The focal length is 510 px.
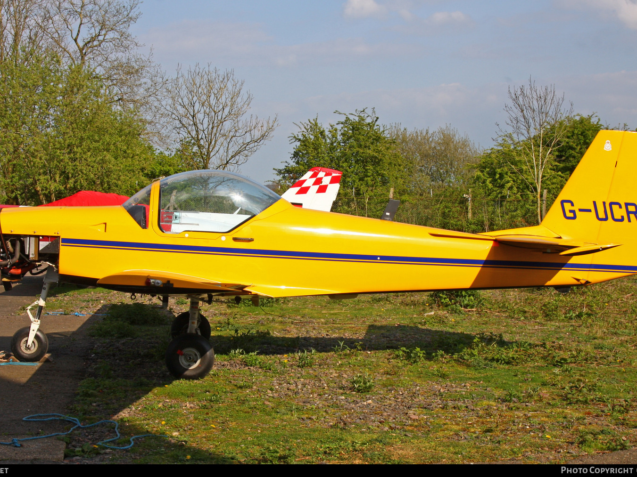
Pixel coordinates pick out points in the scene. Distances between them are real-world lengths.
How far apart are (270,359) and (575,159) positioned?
26673 millimetres

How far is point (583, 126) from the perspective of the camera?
28175 mm

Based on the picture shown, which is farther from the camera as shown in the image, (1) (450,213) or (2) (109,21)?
(2) (109,21)

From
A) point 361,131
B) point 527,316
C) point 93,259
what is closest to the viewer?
point 93,259

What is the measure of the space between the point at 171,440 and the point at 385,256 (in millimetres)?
3048

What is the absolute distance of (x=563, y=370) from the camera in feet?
19.7

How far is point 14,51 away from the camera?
26.9 meters

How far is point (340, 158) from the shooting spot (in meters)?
25.0

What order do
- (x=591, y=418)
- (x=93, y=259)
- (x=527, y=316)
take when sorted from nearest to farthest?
(x=591, y=418), (x=93, y=259), (x=527, y=316)

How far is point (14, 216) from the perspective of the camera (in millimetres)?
5660

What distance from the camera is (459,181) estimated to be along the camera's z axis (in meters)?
39.1

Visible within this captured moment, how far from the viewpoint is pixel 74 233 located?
5556mm

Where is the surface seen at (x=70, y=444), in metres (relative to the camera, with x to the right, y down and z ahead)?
(-1.87, 1.56, 3.85)

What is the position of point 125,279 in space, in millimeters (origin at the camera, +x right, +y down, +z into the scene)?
(-1899, 409, 5035)

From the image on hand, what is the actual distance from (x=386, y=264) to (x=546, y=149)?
1889 cm

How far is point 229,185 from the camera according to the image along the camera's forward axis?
5.74 m

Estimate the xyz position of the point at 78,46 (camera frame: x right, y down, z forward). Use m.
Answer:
(-16.44, -13.18, 35.02)

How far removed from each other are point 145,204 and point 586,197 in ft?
17.2

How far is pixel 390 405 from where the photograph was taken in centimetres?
497

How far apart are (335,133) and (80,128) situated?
12.1 meters

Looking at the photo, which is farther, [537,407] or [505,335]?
[505,335]

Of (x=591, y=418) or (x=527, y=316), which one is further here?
(x=527, y=316)

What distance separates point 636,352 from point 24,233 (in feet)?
25.2
